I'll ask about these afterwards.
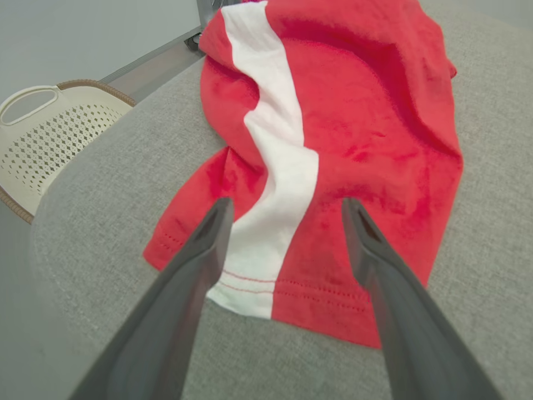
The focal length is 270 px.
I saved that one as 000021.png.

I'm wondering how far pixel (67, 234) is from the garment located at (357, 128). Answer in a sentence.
Pixel (67, 234) lies at a distance from the garment located at (357, 128) of about 184 mm.

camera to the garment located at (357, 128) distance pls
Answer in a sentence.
From where the picture was taken, the garment located at (357, 128) is about 161 mm away.

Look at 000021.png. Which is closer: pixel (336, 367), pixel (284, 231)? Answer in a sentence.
Of the two, pixel (336, 367) and pixel (284, 231), the one nearest the camera is pixel (336, 367).

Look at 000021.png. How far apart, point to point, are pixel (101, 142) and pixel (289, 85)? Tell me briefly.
The estimated distance from pixel (289, 85) to pixel (101, 142) is 139 mm.

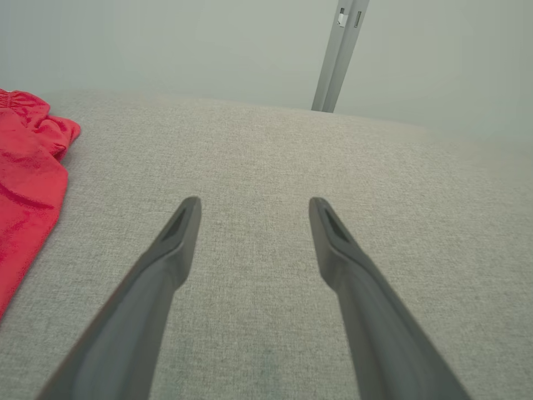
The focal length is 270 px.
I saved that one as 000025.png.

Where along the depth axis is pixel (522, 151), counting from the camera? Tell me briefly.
The z-distance from the camera to pixel (522, 151) is 425 mm.

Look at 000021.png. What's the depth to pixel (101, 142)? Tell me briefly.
The z-distance from the camera to pixel (101, 142) is 197 mm.

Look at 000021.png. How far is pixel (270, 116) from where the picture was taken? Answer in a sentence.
As far as I can tell, pixel (270, 116) is 174 mm from the camera.

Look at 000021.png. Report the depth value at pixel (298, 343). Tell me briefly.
The camera is separated from pixel (298, 343) by 118 mm.

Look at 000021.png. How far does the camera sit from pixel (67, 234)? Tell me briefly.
The scene depth at pixel (67, 234) is 165 mm.

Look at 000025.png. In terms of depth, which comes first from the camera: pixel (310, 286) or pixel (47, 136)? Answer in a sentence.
Of pixel (310, 286) and pixel (47, 136), nearest the camera position is pixel (310, 286).

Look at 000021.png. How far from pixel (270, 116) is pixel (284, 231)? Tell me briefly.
The distance of pixel (284, 231) from pixel (270, 116) is about 78 mm.

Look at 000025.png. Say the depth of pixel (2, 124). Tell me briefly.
Pixel (2, 124) sits 185 mm from the camera.

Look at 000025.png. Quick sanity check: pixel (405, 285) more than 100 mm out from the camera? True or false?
True.

